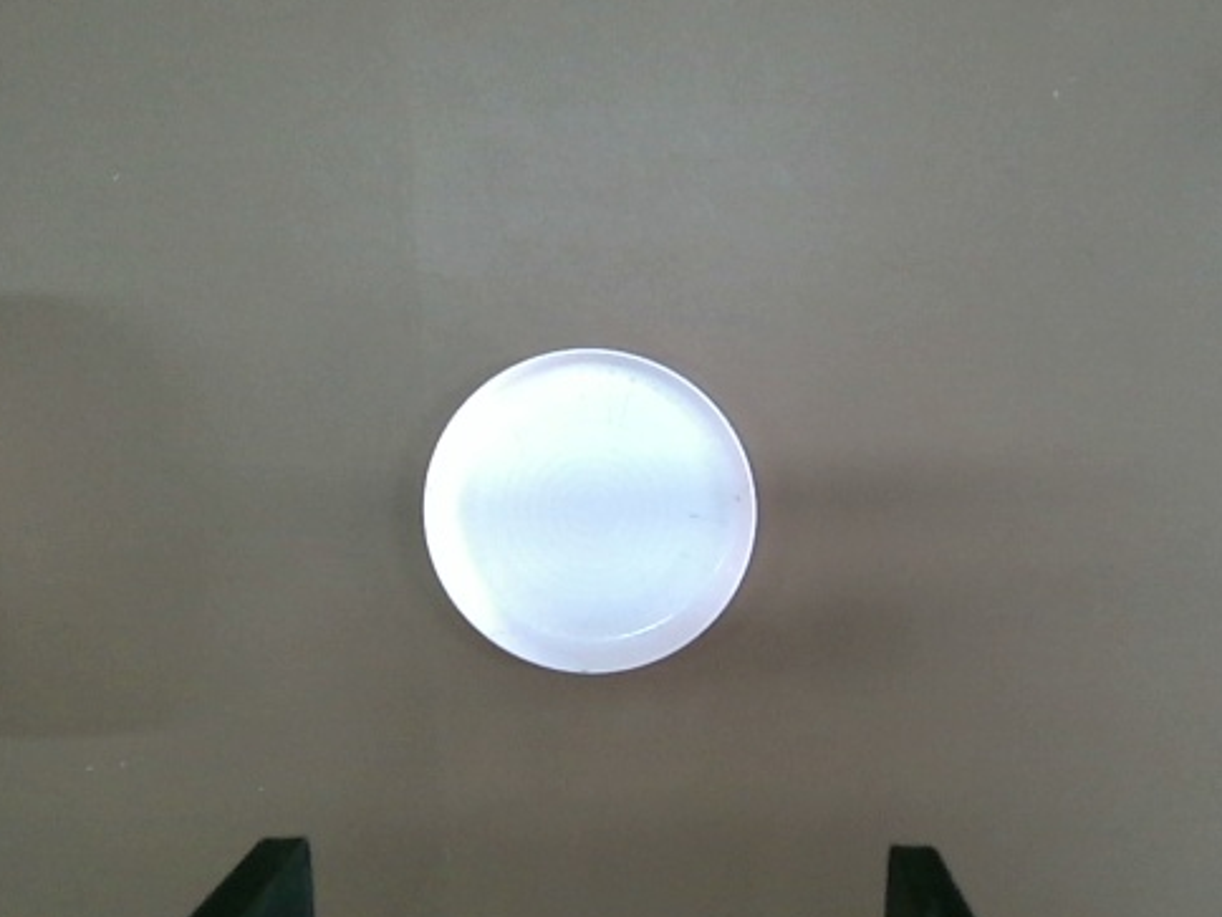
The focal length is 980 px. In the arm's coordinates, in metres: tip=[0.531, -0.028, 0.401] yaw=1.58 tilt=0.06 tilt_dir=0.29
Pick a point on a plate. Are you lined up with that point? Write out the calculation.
Plate: at (587, 496)
Going straight down, the gripper lands at: (636, 493)
Offset right in the image ≈ -0.028 m
Offset up in the image ≈ -0.002 m
Image right, in the arm's axes = (cos(yaw), sin(yaw)) = (cos(1.58), sin(1.58)) = (-0.009, 1.000)
Image up, in the arm's axes = (-sin(yaw), cos(yaw)) = (-1.000, -0.009)
Move = offset right * image right + offset up * image up = -0.028 * (-0.009, 1.000) + (-0.002) * (-1.000, -0.009) = (0.002, -0.028) m
New position = tip + move = (0.531, -0.028) + (0.002, -0.028) = (0.533, -0.056) m
Length of the move = sqrt(0.002^2 + (-0.028)^2) = 0.028 m
Lined up (within 0.02 m)? 0.028 >= 0.02, so no
